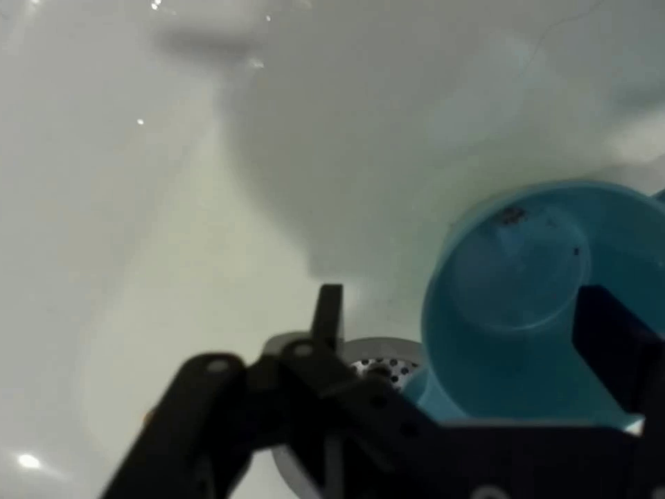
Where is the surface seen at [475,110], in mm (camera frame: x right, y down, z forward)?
(59, -57, 206)

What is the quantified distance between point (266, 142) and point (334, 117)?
30 mm

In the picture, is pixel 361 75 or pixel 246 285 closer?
pixel 361 75

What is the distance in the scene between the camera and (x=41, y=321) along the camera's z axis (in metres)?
0.242

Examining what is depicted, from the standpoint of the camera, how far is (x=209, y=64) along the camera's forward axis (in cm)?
20.5

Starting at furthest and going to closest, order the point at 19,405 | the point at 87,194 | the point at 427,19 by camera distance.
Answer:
the point at 19,405
the point at 87,194
the point at 427,19

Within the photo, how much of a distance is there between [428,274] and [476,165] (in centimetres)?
5.3

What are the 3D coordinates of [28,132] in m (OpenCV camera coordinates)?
(-0.122, -0.047, 0.215)

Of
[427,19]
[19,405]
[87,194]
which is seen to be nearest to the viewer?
[427,19]

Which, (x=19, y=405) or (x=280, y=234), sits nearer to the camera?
(x=280, y=234)

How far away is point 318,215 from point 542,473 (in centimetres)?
15.6

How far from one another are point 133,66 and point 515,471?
0.648ft

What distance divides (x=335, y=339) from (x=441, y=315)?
9.2 centimetres

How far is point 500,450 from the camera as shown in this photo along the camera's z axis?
0.085m

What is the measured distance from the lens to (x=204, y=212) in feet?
0.736

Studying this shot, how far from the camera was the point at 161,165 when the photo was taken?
0.218 meters

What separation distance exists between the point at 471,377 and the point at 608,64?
0.450 ft

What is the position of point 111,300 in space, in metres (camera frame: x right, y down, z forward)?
(-0.099, 0.023, 0.238)

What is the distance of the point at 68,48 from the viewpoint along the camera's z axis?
205mm

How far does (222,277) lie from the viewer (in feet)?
0.767

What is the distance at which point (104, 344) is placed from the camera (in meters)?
0.245

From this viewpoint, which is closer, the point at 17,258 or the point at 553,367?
the point at 553,367

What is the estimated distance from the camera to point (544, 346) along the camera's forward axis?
0.216 m
